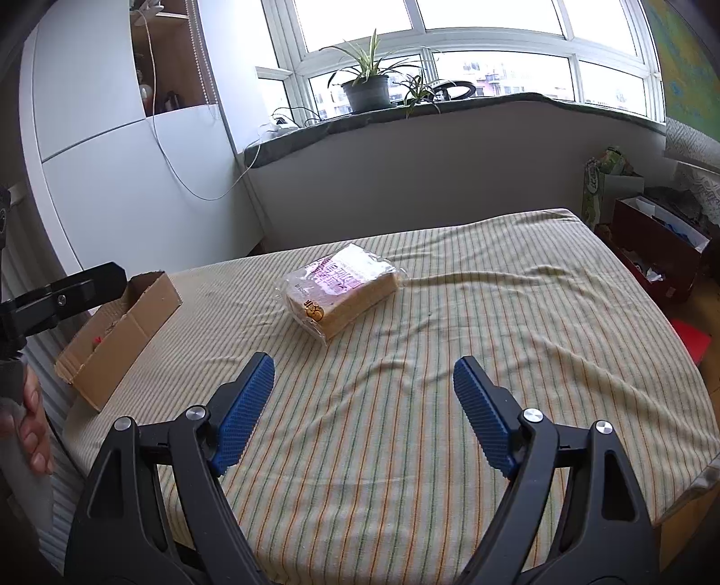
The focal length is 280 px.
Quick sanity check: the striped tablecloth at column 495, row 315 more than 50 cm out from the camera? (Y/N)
N
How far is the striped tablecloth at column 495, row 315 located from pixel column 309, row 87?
about 157 cm
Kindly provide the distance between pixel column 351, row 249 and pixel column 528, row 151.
about 66 cm
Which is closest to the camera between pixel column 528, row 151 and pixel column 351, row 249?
pixel column 351, row 249
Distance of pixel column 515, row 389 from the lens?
about 17 cm
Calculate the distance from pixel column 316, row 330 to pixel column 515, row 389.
about 17 cm
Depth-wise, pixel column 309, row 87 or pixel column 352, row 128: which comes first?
pixel column 352, row 128
